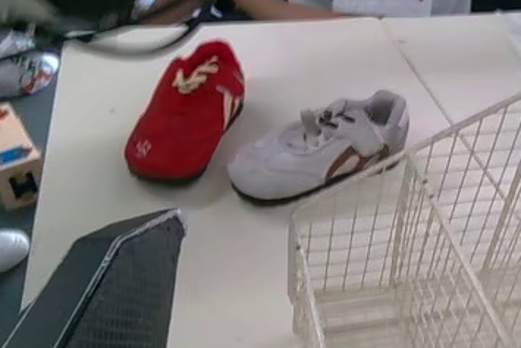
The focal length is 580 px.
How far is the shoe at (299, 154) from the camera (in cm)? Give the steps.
Physical span ≈ 16.0 cm
Opposite edges: (232, 183), (405, 111)
Span in the image = sqrt((405 - 232)^2 + (183 - 111)^2) = 187 px
Distance from the camera = focal length * physical span / span in the image = 580 * 16.0 / 187 = 49.6 cm
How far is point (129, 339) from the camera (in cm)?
7.6
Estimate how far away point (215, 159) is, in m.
0.520
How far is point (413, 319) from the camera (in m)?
0.402
